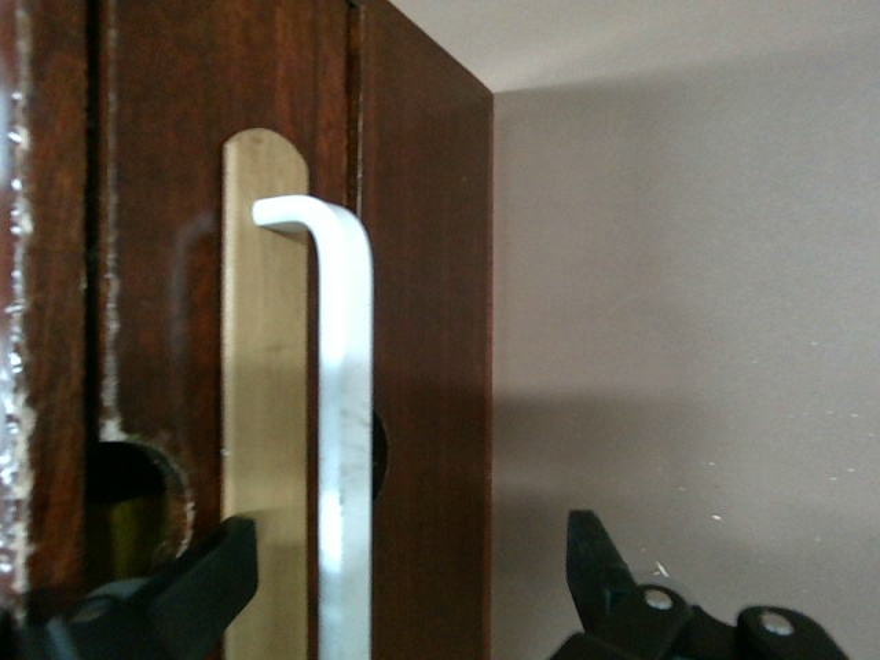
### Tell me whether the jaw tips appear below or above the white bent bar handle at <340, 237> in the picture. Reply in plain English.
The jaw tips appear below the white bent bar handle at <340, 237> in the picture.

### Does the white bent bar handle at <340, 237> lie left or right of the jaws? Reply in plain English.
Relative to my fingers, the white bent bar handle at <340, 237> is on my left.

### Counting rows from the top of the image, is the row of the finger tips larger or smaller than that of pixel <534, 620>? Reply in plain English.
The row number is smaller for the finger tips.

